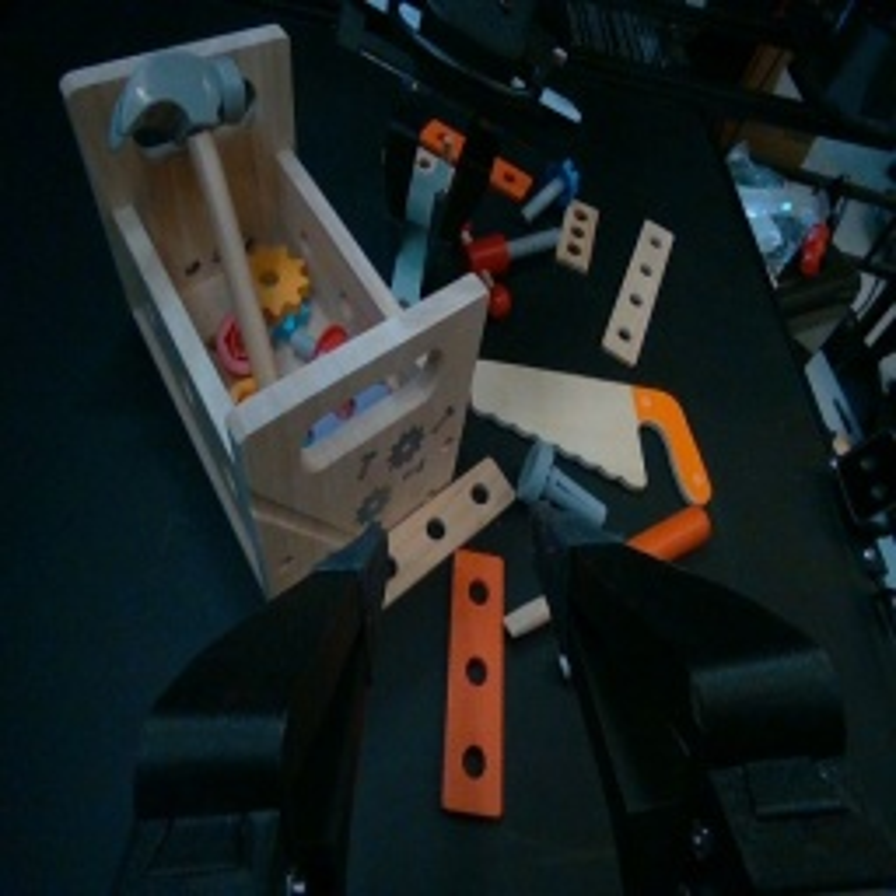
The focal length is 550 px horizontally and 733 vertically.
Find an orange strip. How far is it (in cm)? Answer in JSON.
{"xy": [474, 715], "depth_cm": 28.9}
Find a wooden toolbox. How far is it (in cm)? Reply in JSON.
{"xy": [299, 463], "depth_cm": 22.6}
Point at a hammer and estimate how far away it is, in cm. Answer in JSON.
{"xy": [176, 99], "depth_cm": 27.1}
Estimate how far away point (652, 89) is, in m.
0.634
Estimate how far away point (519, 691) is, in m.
0.305
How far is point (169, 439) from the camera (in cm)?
33.6
